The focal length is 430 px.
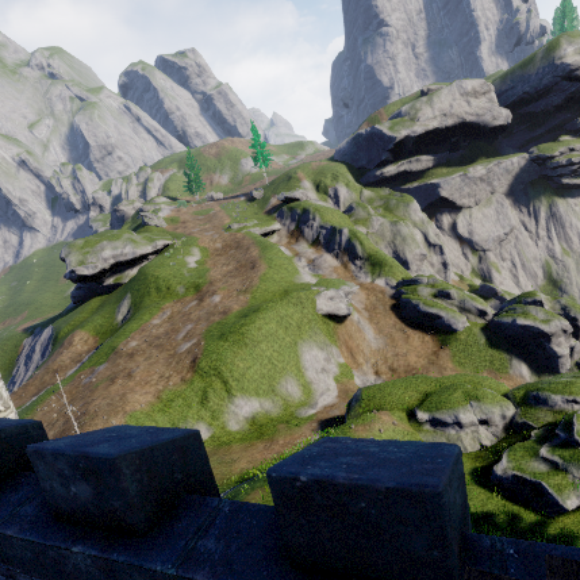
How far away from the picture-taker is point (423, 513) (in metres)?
2.90

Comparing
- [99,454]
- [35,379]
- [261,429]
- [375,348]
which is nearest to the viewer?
[99,454]

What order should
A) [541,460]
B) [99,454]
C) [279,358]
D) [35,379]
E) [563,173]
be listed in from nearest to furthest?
[99,454] → [541,460] → [279,358] → [35,379] → [563,173]

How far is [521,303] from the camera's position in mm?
36701

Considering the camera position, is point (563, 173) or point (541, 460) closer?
point (541, 460)

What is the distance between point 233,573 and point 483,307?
39.1 metres

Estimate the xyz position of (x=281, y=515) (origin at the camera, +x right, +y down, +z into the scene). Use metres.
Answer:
(-0.07, 1.83, 3.44)

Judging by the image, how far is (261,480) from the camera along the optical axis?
1970 centimetres

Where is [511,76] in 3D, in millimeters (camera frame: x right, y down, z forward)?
(36085, -34661, 71306)

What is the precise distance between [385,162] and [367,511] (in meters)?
71.4

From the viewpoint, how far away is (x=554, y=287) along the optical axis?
65.2 metres

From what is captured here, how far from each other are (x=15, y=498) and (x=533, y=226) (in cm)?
7693

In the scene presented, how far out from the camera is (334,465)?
3.38 m

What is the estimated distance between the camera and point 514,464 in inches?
747

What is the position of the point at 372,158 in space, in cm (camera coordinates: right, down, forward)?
(1331, -2106, 7043)

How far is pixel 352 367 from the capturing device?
120 feet

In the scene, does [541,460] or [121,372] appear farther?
[121,372]

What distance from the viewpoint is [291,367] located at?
33520mm

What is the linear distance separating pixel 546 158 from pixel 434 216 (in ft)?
61.2

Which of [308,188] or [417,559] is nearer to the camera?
[417,559]

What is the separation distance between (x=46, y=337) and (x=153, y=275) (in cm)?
1908

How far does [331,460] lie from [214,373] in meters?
29.3

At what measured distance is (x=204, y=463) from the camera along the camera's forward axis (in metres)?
5.27
